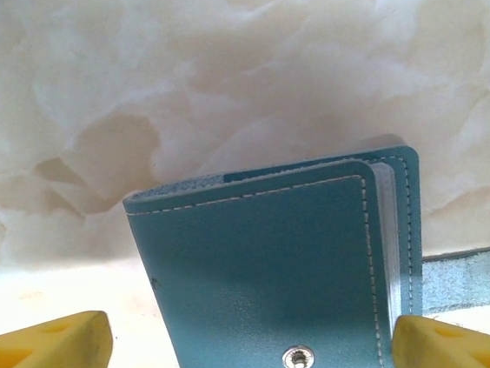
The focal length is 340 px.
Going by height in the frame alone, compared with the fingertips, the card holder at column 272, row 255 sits higher.
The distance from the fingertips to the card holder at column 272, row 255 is 1.0 in.
